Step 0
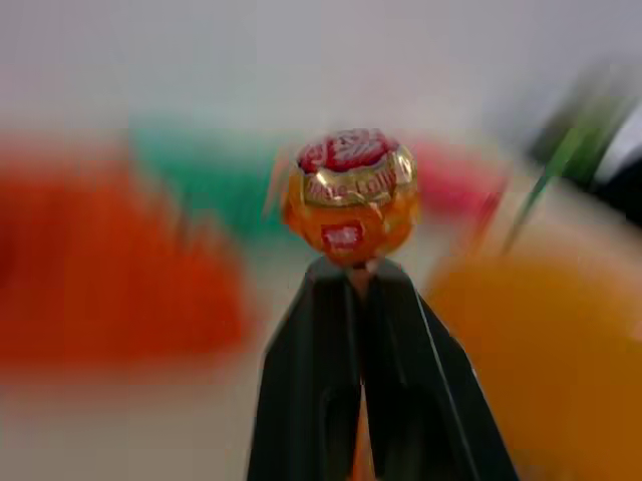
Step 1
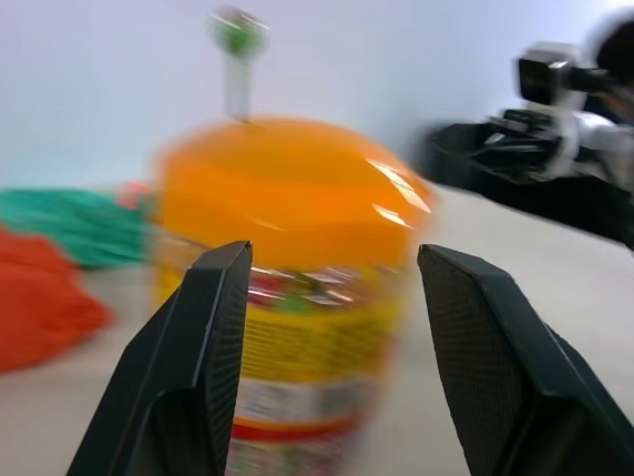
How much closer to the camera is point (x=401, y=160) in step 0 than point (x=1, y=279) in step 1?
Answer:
223 mm
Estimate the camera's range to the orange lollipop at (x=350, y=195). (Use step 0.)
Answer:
74 mm
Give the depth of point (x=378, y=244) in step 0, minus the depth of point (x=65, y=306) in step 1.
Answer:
-246 mm
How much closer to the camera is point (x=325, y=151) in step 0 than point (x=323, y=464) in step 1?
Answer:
113 mm
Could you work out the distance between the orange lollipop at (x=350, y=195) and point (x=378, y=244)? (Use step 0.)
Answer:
11 mm
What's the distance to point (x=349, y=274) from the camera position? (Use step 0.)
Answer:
78 mm
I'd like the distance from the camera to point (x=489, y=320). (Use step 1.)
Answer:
68 mm
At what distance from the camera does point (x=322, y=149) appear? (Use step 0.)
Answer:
83 mm
